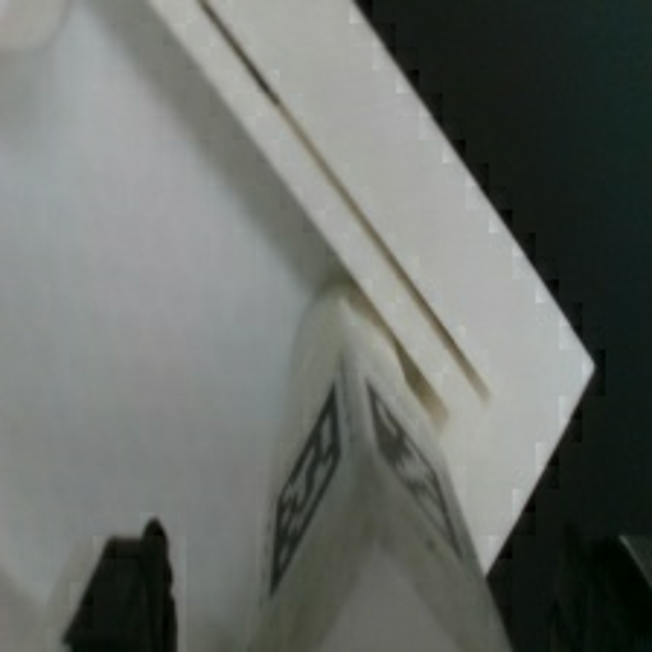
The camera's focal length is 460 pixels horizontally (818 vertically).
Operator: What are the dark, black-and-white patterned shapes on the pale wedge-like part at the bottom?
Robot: Printed square marker tags
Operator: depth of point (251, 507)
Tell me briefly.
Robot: About 150 mm.
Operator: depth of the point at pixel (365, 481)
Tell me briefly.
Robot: Somewhere near 68 mm.
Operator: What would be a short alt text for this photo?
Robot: Blurry close-up of pale grooved board and marked gripper part
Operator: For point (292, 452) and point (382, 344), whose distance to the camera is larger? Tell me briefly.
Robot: Point (382, 344).
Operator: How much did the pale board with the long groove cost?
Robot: Can't tell from the photo
